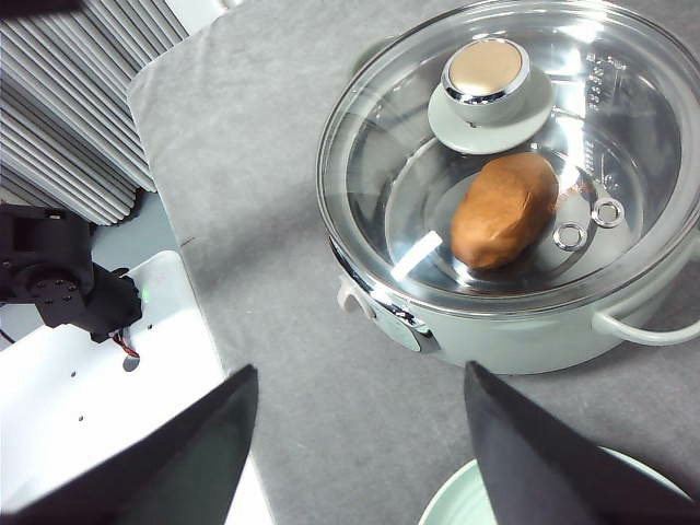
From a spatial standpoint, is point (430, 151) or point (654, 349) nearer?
point (654, 349)

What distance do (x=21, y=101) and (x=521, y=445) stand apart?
5.255 ft

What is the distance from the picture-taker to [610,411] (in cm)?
34.8

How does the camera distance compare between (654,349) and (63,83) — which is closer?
(654,349)

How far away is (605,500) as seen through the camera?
0.069 metres

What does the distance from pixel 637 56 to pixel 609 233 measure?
0.117 meters

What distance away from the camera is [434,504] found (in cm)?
33.3

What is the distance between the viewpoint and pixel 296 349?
444 mm

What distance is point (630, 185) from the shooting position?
1.163 feet

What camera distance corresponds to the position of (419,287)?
0.959 ft

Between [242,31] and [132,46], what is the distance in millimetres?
828

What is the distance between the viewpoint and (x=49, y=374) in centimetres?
51.8

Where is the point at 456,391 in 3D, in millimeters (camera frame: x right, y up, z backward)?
(76, -101, -387)

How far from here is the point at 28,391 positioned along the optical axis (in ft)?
1.695

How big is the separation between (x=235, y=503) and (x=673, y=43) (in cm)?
44.7

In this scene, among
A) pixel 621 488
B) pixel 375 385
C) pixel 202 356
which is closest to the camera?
pixel 621 488

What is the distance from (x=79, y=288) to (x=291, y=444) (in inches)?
9.00

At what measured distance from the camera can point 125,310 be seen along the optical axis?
1.641 feet

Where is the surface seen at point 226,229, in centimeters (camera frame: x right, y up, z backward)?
(-14.3, 3.4, -53.2)

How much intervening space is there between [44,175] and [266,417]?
1.419 m

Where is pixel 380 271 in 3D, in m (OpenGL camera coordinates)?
(0.013, -0.007, -0.305)

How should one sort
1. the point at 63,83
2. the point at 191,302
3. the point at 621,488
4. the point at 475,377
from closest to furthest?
the point at 621,488 → the point at 475,377 → the point at 191,302 → the point at 63,83

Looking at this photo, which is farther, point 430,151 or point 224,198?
point 224,198
